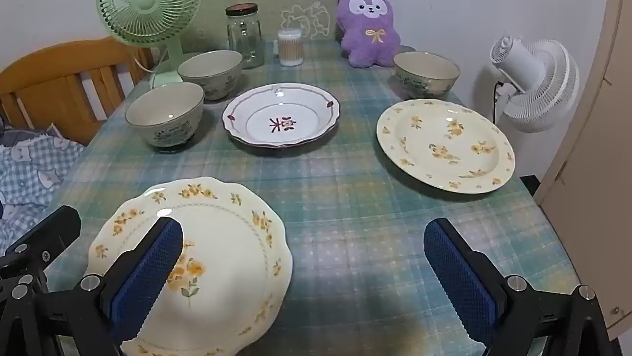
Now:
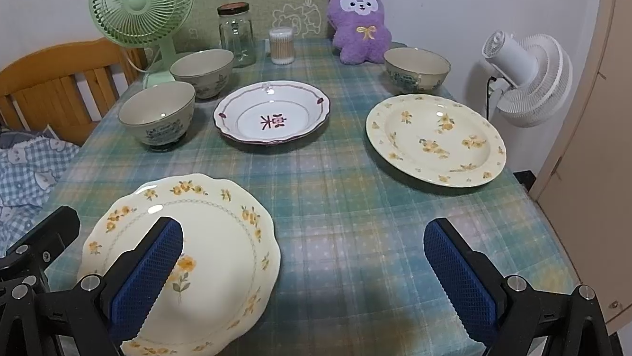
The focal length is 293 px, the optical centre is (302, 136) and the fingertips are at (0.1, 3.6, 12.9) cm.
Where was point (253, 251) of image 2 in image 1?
[264, 257]
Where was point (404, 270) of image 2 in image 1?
[414, 276]
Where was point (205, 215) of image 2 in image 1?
[214, 219]
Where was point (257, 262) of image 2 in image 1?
[268, 268]
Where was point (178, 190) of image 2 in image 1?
[187, 194]
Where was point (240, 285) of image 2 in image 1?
[251, 291]
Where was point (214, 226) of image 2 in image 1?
[224, 230]
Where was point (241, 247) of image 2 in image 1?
[251, 252]
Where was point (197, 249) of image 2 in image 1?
[205, 253]
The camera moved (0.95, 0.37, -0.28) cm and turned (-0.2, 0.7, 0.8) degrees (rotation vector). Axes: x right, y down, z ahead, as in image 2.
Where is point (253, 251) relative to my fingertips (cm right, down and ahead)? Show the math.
Same point in image 1: (264, 257)
Lens distortion: small
With the camera's turn undone = (264, 257) rotated by (0.2, -0.7, -0.8) degrees = (262, 257)
Parallax in x = 262 - 253 = 9 px, too small to triangulate
Estimated depth ≈ 25.9 cm
Right of the camera ≈ -4.7 cm
Down from the camera ≈ 10.9 cm
Offset = (right, down, depth) - fingertips = (-4.7, 10.9, 25.9) - (0.1, 3.6, 12.9) = (-4.8, 7.3, 13.0) cm
Between the fingers? no
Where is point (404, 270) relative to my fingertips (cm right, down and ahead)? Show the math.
Same point in image 1: (414, 276)
Lens distortion: too large to triangulate
Estimated depth ≈ 24.9 cm
Right of the camera ≈ 9.8 cm
Down from the camera ≈ 13.0 cm
Offset = (right, down, depth) - fingertips = (9.8, 13.0, 24.9) - (0.1, 3.6, 12.9) = (9.7, 9.4, 12.0) cm
Between the fingers? no
